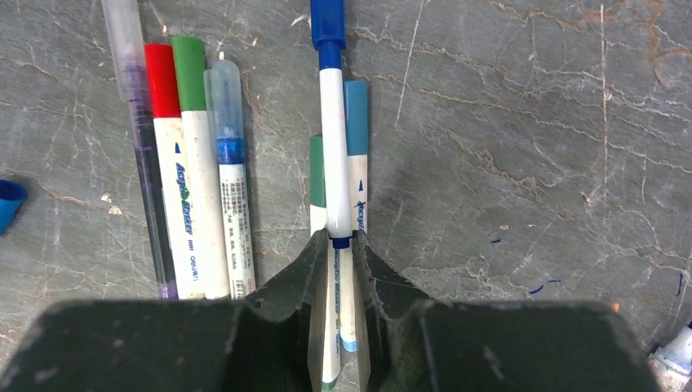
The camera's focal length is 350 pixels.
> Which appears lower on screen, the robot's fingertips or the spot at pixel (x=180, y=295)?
the spot at pixel (x=180, y=295)
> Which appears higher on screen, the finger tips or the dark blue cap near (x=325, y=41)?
the dark blue cap near (x=325, y=41)
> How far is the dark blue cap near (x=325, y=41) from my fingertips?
7.9 cm
